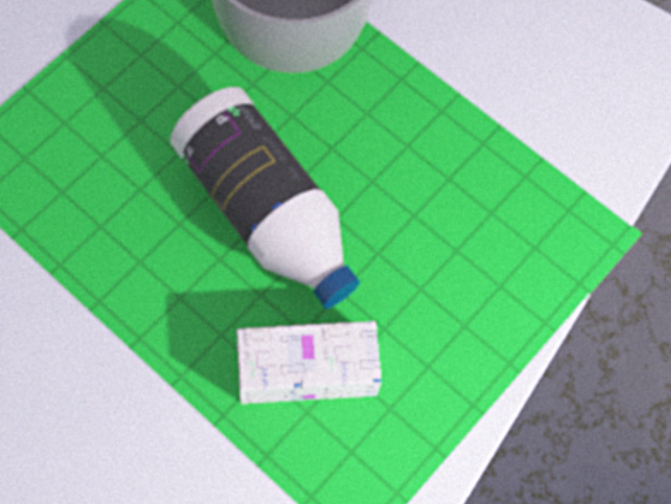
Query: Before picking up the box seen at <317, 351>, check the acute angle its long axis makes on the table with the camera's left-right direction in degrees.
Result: 4 degrees
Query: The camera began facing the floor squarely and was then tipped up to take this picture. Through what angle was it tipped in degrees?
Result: 22 degrees
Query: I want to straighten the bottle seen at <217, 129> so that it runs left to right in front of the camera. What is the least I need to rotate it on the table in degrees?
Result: 54 degrees
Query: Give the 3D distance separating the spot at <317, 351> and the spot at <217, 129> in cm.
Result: 16.6 cm
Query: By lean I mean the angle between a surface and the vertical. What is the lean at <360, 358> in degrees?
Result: 90 degrees
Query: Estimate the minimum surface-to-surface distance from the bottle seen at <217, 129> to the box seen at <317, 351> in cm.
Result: 1.4 cm
